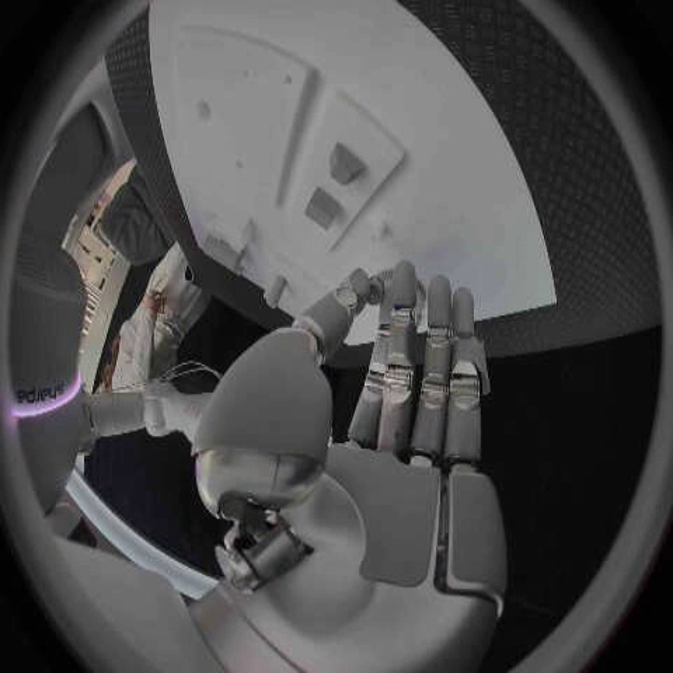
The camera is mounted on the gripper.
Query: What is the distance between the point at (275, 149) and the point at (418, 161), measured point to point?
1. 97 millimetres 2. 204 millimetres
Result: 1.
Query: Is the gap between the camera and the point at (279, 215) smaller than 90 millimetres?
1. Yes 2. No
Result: 2.
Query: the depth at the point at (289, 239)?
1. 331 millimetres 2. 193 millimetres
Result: 2.
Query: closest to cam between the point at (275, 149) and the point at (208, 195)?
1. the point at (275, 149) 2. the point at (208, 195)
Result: 1.
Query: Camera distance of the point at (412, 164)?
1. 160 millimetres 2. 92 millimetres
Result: 2.
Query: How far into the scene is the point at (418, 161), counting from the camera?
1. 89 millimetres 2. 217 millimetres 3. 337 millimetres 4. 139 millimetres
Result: 1.
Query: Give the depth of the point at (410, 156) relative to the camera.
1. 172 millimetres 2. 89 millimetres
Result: 2.
